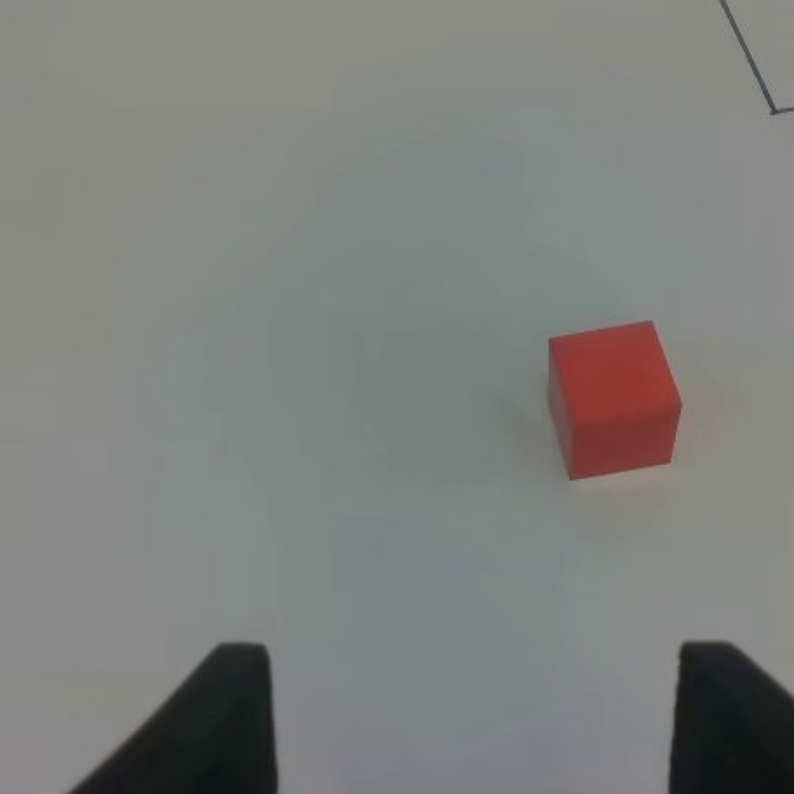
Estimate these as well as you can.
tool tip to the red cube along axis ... 9.2in
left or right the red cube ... right
